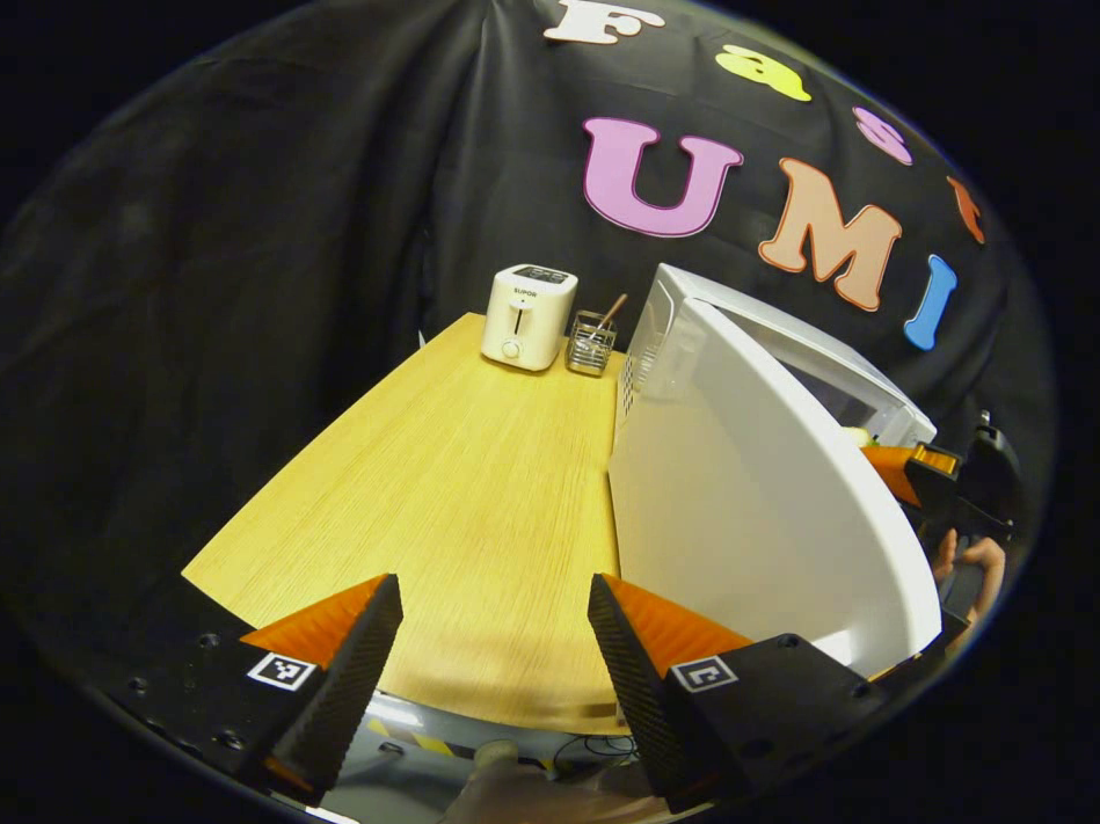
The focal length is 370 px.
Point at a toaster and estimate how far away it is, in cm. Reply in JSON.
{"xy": [530, 318], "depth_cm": 56.5}
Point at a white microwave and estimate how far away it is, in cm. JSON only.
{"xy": [685, 335], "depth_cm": 28.8}
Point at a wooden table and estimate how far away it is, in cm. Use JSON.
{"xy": [454, 488], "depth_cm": 38.1}
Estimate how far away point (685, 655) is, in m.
0.076
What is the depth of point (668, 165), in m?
0.507
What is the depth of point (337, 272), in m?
0.513
